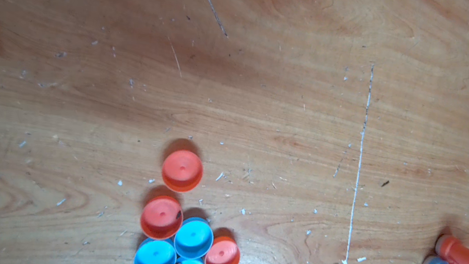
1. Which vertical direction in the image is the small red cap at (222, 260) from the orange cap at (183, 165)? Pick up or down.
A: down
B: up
A: down
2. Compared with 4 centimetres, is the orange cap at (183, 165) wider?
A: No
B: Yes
A: No
